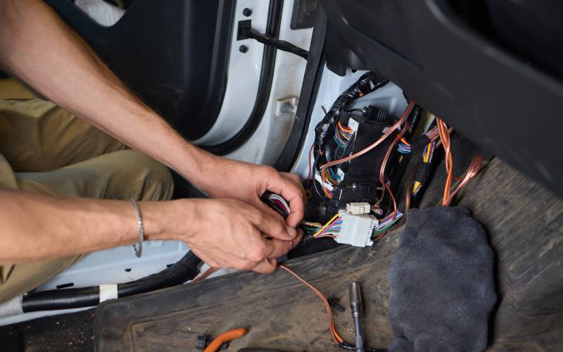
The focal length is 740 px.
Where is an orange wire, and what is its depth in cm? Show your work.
Pixel: (306, 284)
Endpoints: (192, 281), (331, 312)
Size in pixels = sqrt((331 - 192)^2 + (312 - 281)^2) = 142 px
Actual size ≈ 18.3 cm
Depth = focal length * actual size / size in pixels = 740 * 18.3 / 142 = 95.4 cm
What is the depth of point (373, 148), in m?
0.933
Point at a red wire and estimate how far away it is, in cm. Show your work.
Pixel: (376, 142)
Endpoints: (321, 169), (414, 105)
Size in pixels = sqrt((414 - 321)^2 + (169 - 105)^2) = 113 px
Actual size ≈ 13.9 cm
Depth = focal length * actual size / size in pixels = 740 * 13.9 / 113 = 91.0 cm
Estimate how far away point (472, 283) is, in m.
0.847
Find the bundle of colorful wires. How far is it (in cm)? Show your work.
Pixel: (426, 160)
Endpoints: (414, 195), (433, 141)
Size in pixels = sqrt((433 - 414)^2 + (195 - 141)^2) = 57 px
Actual size ≈ 7.3 cm
Depth = focal length * actual size / size in pixels = 740 * 7.3 / 57 = 94.8 cm
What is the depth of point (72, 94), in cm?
93.8
